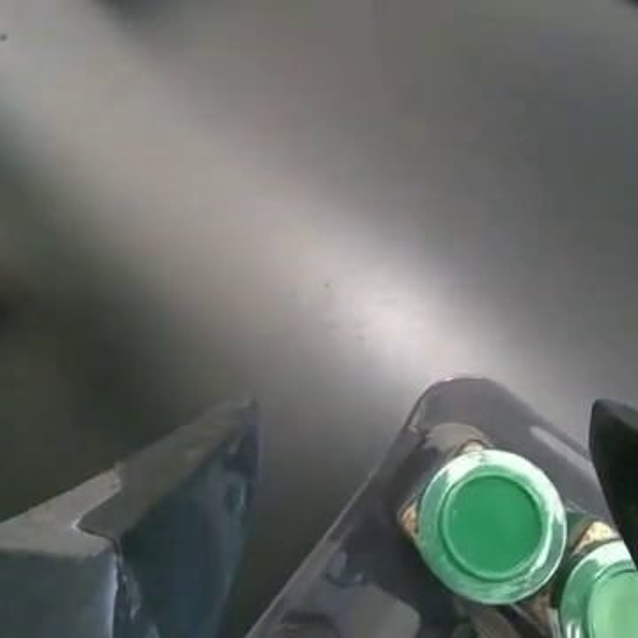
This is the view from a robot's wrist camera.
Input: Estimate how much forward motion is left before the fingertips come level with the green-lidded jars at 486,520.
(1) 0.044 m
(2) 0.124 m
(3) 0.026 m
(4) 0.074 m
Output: 1
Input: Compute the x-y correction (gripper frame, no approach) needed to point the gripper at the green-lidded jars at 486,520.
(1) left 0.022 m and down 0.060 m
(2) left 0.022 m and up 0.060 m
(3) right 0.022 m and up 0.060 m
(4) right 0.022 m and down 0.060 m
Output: 4
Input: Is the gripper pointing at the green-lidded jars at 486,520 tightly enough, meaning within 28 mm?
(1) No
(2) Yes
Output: 1
